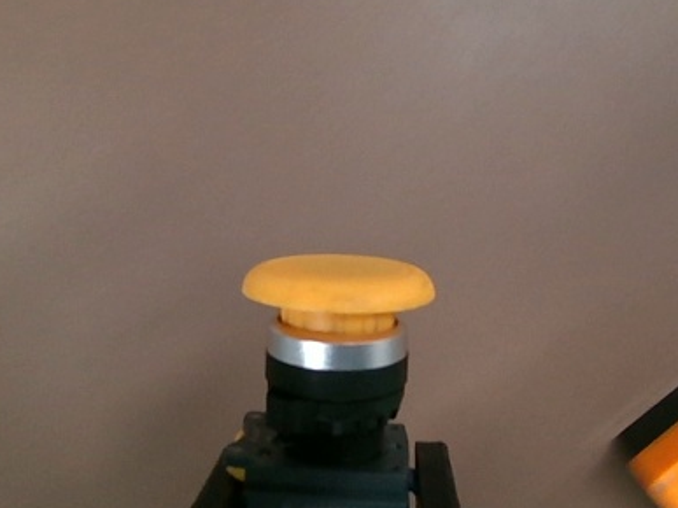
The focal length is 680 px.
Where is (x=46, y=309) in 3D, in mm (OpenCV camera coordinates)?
(-187, 35, 445)

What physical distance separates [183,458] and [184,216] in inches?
6.30

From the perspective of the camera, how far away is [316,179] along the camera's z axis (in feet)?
1.40

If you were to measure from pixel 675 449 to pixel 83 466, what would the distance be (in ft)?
1.23

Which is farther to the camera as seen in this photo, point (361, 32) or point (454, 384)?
point (454, 384)

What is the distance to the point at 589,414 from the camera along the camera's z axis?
44.2 centimetres

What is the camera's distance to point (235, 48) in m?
0.42

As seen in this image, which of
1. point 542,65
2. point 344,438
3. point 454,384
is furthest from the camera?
point 454,384

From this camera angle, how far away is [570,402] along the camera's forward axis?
441 millimetres

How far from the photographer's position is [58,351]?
448 mm

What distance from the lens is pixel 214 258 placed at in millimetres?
436

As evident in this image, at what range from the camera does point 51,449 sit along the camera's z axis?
18.03 inches

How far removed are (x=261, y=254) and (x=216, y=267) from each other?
0.03m

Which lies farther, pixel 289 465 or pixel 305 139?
pixel 305 139

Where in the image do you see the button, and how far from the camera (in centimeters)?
(333, 337), 12.9 centimeters

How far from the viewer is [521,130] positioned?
41.6cm

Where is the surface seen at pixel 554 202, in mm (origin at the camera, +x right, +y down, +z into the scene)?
(137, -33, 422)

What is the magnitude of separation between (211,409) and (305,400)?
13.25 inches
